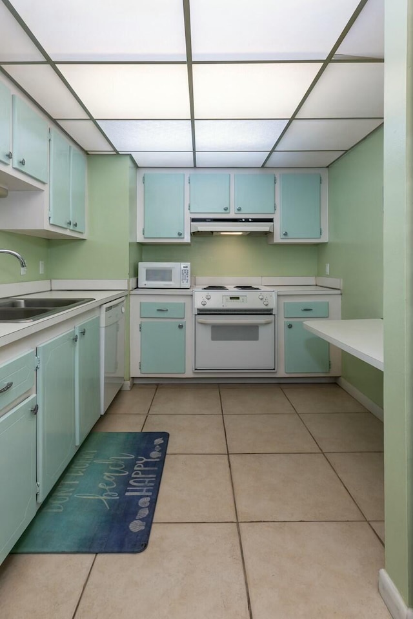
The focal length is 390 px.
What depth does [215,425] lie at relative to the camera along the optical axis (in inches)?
110

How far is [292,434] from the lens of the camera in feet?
8.69

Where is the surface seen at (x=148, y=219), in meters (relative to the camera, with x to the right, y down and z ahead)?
(-0.59, -0.91, 3.93)

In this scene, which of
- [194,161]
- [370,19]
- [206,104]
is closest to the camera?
[370,19]

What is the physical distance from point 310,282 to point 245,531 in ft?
10.3

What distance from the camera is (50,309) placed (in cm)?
207

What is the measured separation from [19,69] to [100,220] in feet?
5.09

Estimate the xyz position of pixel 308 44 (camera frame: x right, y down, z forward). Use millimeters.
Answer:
(499, -1293, 1892)

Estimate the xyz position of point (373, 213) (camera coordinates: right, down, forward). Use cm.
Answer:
(129, -74, 298)

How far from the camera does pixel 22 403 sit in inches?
58.1

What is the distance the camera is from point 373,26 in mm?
1759

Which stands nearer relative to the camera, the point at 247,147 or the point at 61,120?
the point at 61,120

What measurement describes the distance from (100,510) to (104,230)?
2.48 metres

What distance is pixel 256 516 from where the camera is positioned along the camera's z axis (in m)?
1.75

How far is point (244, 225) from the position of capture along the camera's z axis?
3881mm

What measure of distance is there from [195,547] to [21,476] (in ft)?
2.41

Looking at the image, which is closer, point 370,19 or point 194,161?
point 370,19

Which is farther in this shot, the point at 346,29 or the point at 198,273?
the point at 198,273

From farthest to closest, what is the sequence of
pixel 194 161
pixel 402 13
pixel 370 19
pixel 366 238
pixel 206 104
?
1. pixel 194 161
2. pixel 366 238
3. pixel 206 104
4. pixel 370 19
5. pixel 402 13

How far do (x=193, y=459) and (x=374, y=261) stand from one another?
78.3 inches

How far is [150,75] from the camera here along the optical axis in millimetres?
2164

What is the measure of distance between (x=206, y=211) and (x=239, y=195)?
14.5 inches

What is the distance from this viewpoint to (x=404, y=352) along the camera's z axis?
1.18m
